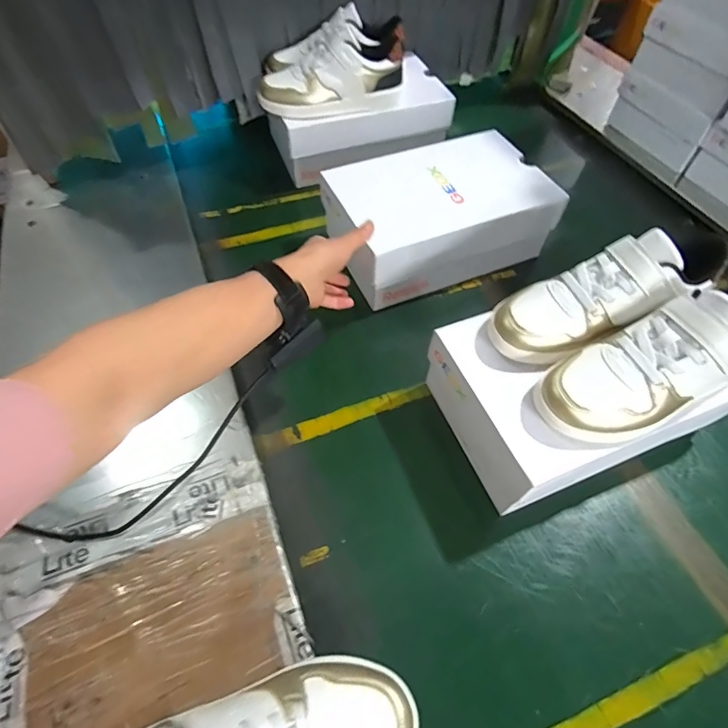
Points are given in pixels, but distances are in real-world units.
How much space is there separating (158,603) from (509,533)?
0.348m

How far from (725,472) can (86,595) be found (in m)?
0.688

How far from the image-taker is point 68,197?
72.5 centimetres

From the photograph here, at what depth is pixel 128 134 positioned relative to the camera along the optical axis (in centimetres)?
73.9

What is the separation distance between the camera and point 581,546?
45.8 cm

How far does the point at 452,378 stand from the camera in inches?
18.51

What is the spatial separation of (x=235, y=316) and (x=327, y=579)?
269 millimetres

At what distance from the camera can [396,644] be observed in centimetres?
40.2

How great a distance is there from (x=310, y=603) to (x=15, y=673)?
250 millimetres

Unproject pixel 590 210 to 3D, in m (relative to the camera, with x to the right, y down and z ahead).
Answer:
(0.470, -0.318, 0.920)

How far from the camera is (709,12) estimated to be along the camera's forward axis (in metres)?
0.676

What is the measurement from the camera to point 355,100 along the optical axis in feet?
2.332

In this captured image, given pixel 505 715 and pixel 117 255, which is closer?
pixel 505 715

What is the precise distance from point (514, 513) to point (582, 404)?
163 mm

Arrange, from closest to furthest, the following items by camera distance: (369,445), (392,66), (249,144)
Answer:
(369,445) < (392,66) < (249,144)

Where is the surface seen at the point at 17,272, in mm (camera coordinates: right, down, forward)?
(-492, -130, 631)

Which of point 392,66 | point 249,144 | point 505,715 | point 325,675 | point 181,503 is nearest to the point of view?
point 325,675

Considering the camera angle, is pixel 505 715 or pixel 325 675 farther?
pixel 505 715

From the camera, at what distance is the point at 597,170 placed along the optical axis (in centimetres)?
89.2

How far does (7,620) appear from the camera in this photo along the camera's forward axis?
1.279 feet

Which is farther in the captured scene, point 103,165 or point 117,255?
point 103,165

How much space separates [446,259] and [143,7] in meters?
0.549

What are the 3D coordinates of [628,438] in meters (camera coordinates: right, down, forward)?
(0.241, 0.068, 0.401)
